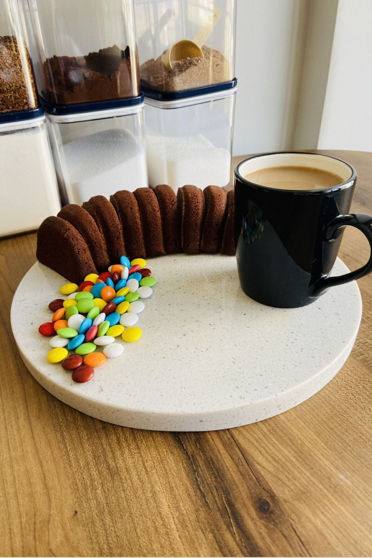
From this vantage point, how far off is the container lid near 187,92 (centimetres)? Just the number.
58.2
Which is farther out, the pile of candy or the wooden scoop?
wooden scoop
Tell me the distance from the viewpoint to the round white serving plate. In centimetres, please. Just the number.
40.6
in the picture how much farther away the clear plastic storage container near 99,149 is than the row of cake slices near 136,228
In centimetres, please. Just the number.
9.1
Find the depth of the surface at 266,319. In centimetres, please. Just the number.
42.9
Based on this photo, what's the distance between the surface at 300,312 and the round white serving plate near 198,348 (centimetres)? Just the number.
8.3
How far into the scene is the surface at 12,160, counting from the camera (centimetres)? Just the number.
53.8
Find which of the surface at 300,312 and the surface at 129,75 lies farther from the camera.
surface at 129,75
